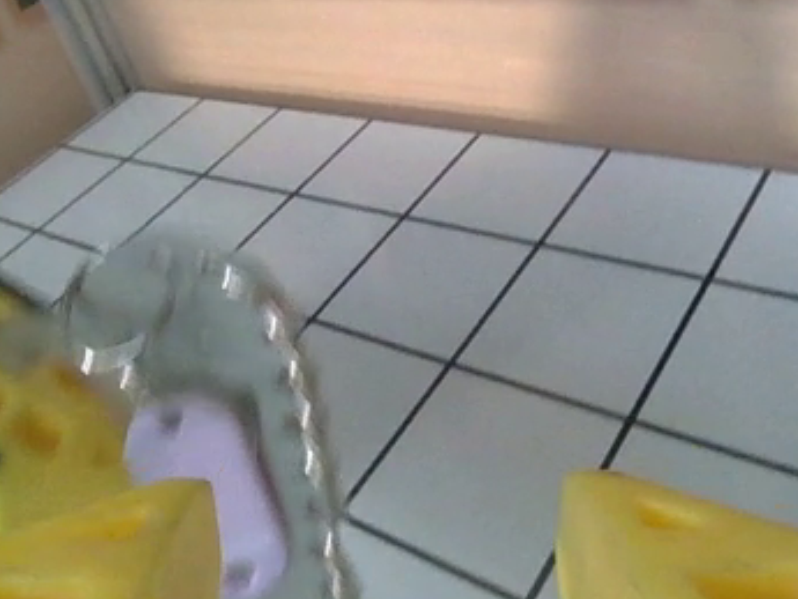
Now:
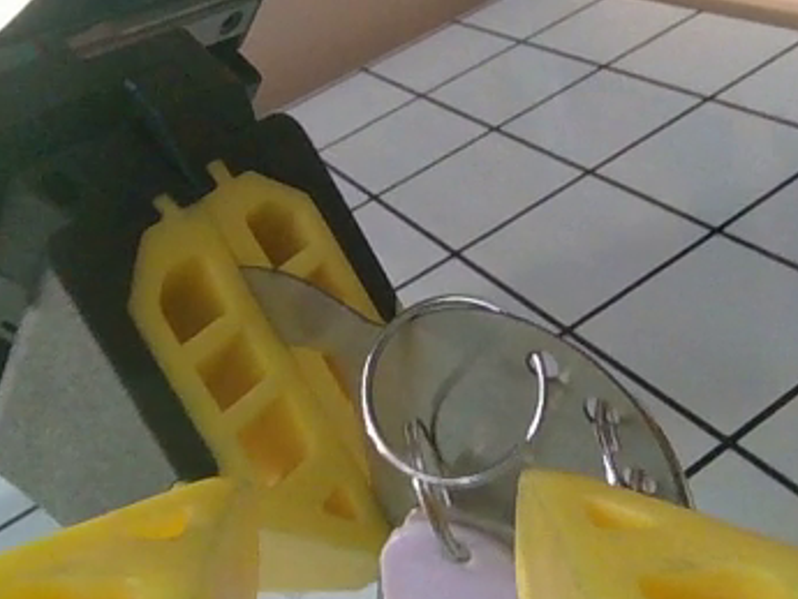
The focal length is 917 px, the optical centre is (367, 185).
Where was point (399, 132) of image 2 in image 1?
[18, 274]
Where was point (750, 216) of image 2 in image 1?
[336, 300]
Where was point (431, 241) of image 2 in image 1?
hidden
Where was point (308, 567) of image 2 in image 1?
out of view
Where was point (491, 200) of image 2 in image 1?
hidden
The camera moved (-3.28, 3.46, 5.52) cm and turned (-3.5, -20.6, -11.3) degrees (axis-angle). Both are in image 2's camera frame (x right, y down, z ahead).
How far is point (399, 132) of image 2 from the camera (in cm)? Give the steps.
In image 1: (18, 274)
Lens distortion: small
Corrected for the turn = (18, 274) rotated by (3.5, 20.6, 11.3) degrees = (357, 180)
Parallax in y = 180 - 132 = 48 px
Pixels from centre = 180 - 185 = -5 px
Depth = (focal length · move down - pixels from centre · move ahead) / parallax = (917 · 3.46 - (-5) · 5.52) / 48 = (3172.82 - (-27.6)) / 48 = 3200.42 / 48 = 66.7 cm
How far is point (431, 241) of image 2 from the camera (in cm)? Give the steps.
In image 1: hidden, so can't triangulate
Depth by eye ≈ 54.1 cm
